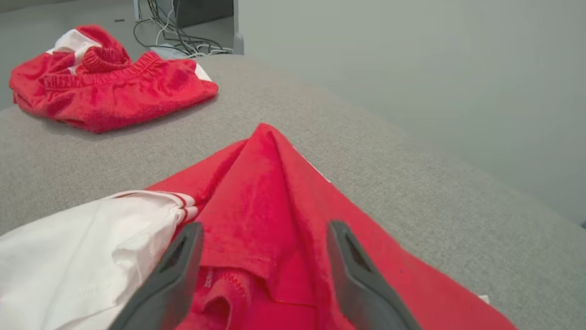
Is pixel (174, 115) nearer to the camera than the collar at (237, 277), or the other way round?
1: pixel (174, 115)
2: the collar at (237, 277)
-> 2
Give the depth of pixel (141, 140) relative to the camera.
1: 11.3 inches
2: 44.9 inches
3: 22.5 inches
-> 1
Distance from the collar at (237, 277) to pixel (274, 178)?
1: 5.9 inches
2: 3.4 inches
3: 2.0 inches
-> 2
Along the optical axis, what's the offset from pixel (99, 313) to pixel (94, 92)?
1: 7.9 inches
2: 5.5 inches
-> 2
Tell me by how much pixel (575, 53) is farther from the camera than pixel (274, 178).
1: 8.3 inches
2: 16.9 inches
-> 1
Tell me how far into the scene pixel (568, 76) sits, measured from the camera.
1: 17.4 inches
2: 33.5 inches
-> 1
need distance pixel (94, 92) to pixel (568, 76)
1: 23.0 inches
2: 11.9 inches
-> 1
How far from pixel (575, 53) is pixel (99, 313)?
1: 10.6 inches
2: 110.1 inches
3: 50.4 inches
4: 23.1 inches
-> 4
